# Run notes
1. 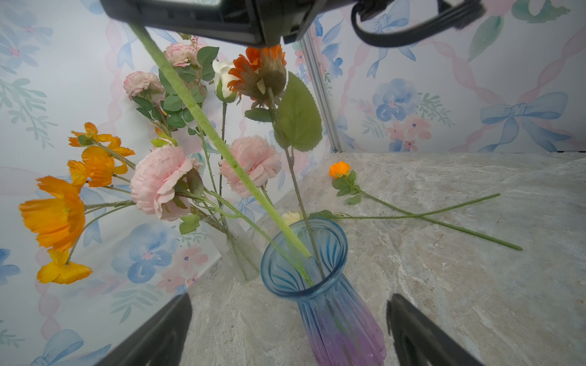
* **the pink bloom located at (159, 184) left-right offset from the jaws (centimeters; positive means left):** +12
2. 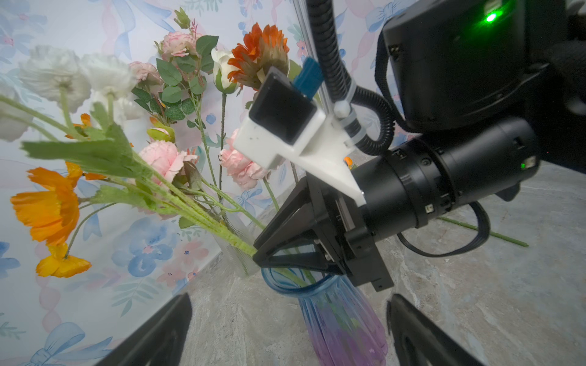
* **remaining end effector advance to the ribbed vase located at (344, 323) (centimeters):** 8
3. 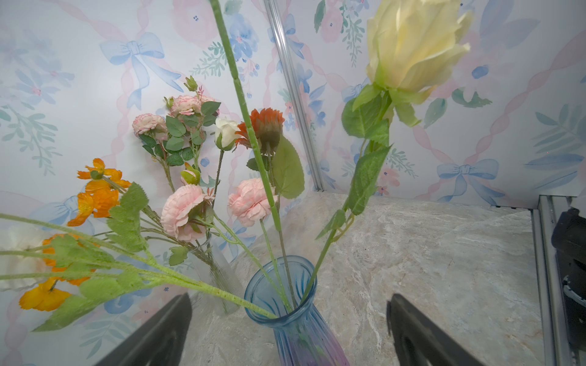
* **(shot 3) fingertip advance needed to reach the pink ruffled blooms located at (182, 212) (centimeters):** 17
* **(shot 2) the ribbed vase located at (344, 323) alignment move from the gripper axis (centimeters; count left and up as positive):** [-7, -15]
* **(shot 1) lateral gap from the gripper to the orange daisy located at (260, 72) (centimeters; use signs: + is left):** +3
